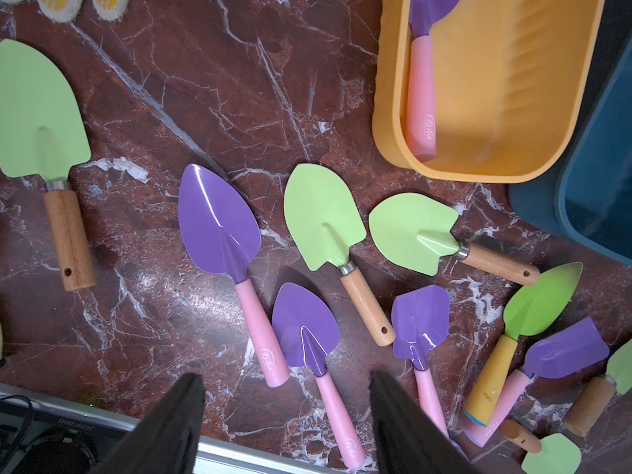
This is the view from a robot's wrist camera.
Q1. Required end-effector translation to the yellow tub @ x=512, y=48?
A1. 22 cm right; 12 cm up; 25 cm forward

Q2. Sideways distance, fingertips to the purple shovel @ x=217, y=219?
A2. 6 cm left

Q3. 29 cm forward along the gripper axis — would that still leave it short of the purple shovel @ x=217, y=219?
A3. no

